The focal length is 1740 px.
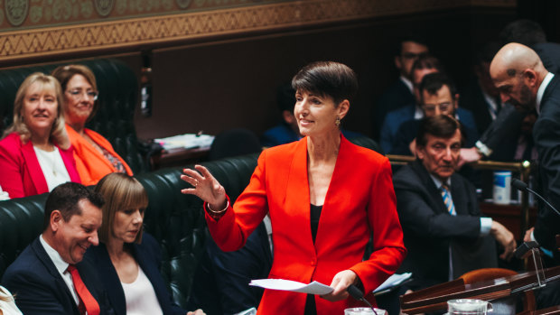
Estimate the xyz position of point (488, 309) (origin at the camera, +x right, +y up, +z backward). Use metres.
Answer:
(0.53, -0.39, -4.41)

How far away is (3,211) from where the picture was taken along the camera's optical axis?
6270 mm

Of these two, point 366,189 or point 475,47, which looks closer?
point 366,189

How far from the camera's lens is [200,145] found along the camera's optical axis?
11359 mm

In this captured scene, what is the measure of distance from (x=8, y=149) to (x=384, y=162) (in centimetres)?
340

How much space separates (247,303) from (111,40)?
4061 mm

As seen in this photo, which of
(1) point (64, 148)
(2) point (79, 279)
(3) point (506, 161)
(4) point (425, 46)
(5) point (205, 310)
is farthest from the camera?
(4) point (425, 46)

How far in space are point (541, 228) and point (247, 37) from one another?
635cm

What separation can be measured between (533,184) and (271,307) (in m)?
5.13

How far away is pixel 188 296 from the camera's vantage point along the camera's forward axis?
25.8 feet

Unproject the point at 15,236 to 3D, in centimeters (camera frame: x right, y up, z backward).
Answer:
(-95, -28, -622)

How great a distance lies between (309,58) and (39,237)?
7918mm

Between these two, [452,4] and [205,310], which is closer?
[205,310]

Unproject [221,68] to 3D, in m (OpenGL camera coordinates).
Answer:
(-0.42, 0.64, -12.52)

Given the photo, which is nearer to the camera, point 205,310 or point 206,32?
point 205,310

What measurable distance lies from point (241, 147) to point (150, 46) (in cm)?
136

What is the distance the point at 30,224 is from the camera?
20.8 feet

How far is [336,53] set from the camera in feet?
46.9

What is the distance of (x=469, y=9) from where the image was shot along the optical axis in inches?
666

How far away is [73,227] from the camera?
6.02 meters

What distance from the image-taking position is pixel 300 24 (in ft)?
44.5

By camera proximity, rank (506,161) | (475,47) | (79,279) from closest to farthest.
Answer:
(79,279) → (506,161) → (475,47)

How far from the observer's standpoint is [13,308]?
531cm
